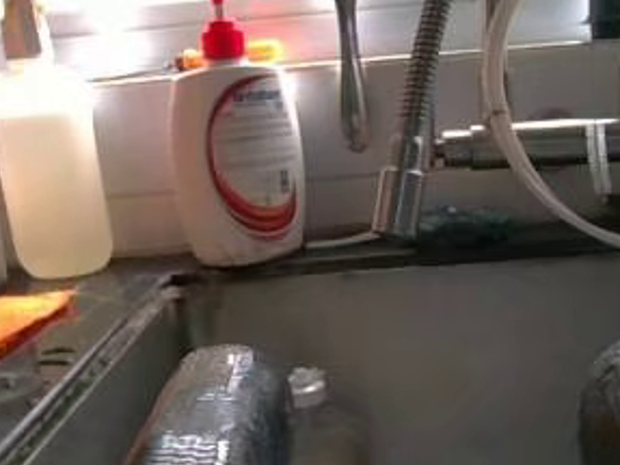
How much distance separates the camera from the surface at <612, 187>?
24.1 inches
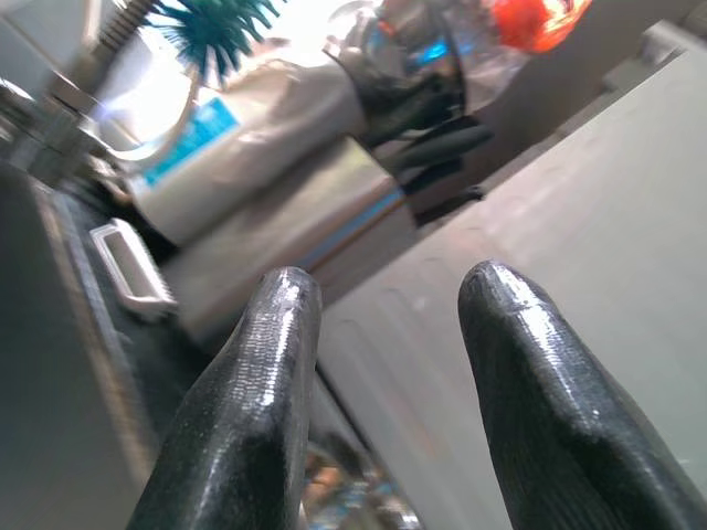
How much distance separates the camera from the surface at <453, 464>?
22.3 inches
